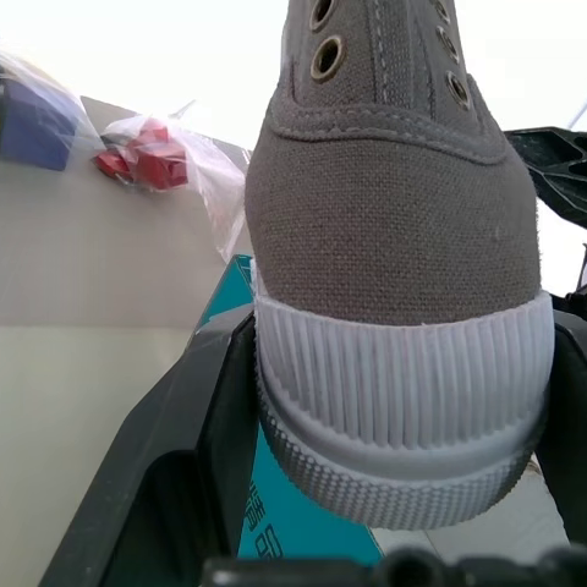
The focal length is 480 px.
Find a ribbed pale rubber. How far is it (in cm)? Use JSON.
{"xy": [406, 427], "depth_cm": 6.6}
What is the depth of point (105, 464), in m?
0.062
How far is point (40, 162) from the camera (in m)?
0.391
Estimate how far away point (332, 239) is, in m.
0.067
